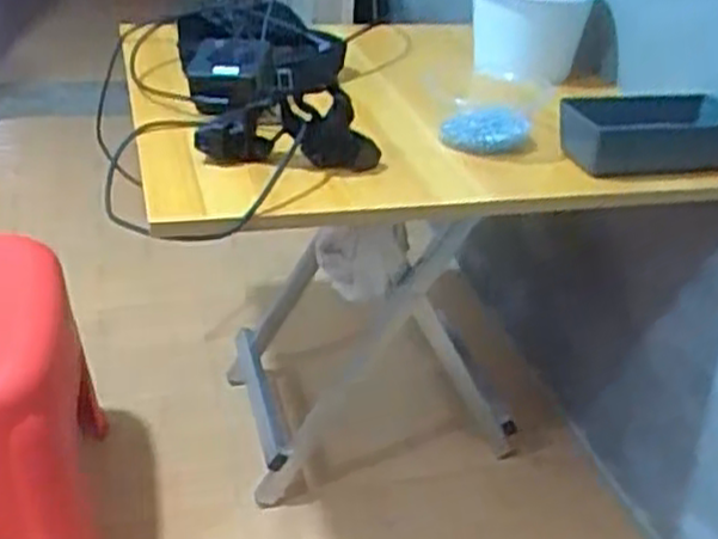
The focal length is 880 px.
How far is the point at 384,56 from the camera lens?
1.109 metres

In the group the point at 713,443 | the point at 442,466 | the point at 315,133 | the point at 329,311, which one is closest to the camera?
the point at 315,133

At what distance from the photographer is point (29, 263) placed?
109.8 centimetres

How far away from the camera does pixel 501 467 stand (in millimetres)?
1222

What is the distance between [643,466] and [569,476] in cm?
9.6

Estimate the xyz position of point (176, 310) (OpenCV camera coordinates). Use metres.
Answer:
(-0.306, 0.068, 1.495)

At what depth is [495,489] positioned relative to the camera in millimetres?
1171

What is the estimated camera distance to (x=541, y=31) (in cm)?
107.4

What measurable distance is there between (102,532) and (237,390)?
350mm

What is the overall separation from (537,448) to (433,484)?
159 millimetres

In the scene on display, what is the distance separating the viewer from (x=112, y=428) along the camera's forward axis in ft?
4.221

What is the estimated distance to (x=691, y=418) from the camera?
3.422ft

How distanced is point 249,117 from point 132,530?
0.539 meters

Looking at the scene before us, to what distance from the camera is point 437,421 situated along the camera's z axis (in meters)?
1.333

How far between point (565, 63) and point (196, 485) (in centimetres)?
74.5

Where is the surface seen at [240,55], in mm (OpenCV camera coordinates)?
(-125, -226, 944)

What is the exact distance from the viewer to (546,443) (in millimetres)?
1231

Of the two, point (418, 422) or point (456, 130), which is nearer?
point (456, 130)

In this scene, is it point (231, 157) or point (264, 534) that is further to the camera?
point (264, 534)

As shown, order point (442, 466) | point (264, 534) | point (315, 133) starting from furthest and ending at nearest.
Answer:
1. point (442, 466)
2. point (264, 534)
3. point (315, 133)

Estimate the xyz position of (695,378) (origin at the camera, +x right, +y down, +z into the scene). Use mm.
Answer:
(394, 127, 1019)

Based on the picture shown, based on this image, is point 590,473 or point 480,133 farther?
point 590,473

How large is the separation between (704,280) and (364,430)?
53.8 cm
